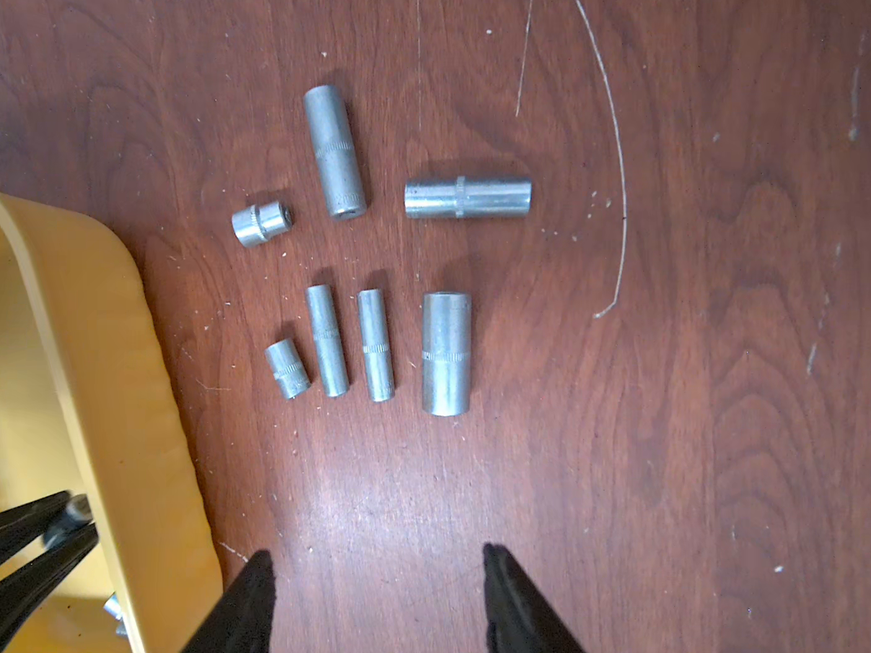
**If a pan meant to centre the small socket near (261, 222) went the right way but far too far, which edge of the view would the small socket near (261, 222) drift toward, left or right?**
right

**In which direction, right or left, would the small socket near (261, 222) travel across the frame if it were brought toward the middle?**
right

